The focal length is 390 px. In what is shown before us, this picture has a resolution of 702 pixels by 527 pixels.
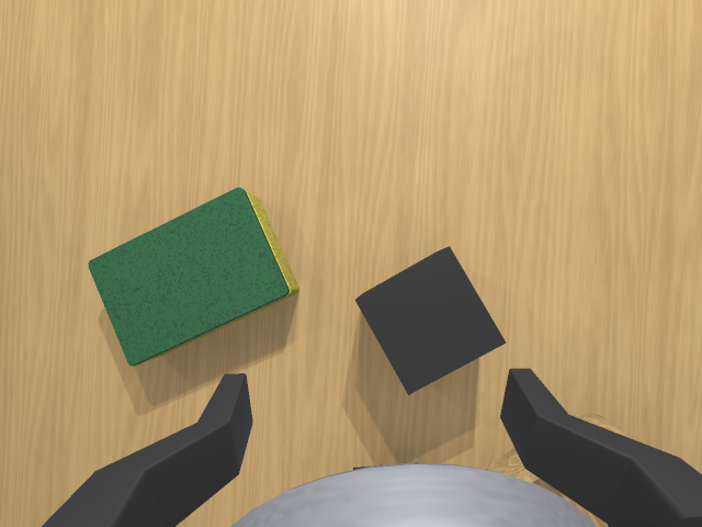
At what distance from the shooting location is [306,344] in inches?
10.35

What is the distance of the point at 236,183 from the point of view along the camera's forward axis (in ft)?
0.885

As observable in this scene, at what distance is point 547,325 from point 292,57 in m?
0.242

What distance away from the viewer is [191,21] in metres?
0.275

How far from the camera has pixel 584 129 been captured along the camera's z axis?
24.6cm

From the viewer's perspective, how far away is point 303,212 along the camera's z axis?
0.868 ft

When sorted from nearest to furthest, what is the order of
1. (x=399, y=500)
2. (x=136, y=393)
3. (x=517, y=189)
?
(x=399, y=500)
(x=517, y=189)
(x=136, y=393)

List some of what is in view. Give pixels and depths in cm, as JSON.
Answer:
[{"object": "sponge", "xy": [192, 276], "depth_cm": 23.8}, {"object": "cube", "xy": [429, 320], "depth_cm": 20.0}]

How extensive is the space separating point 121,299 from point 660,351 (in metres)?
0.332

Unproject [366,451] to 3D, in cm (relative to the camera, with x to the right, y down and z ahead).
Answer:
(1.0, 12.3, 25.8)

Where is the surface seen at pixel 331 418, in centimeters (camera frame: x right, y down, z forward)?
(-1.3, 10.3, 26.0)

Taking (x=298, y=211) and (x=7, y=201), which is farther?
(x=7, y=201)

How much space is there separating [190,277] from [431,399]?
16.9cm

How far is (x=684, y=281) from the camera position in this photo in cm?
23.9

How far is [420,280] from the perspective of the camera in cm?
20.1

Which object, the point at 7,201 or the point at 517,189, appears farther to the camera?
the point at 7,201

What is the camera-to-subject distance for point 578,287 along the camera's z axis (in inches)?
9.66

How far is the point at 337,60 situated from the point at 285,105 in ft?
0.149
